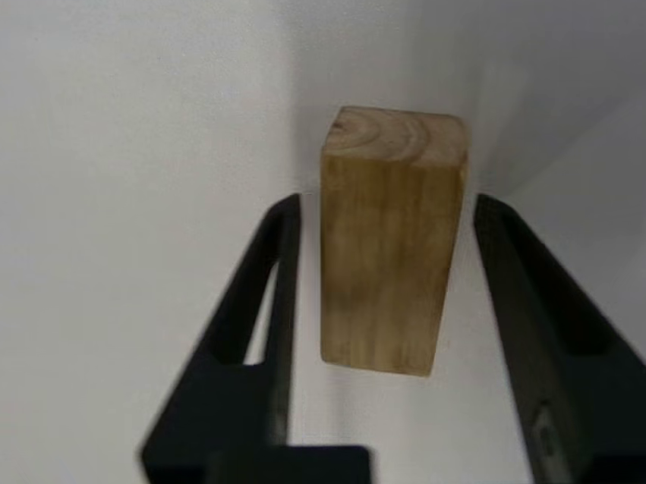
A gripper closing on the arched building block needs an opening of about 31mm.
The physical length of the arched building block comes to roughly 69mm.
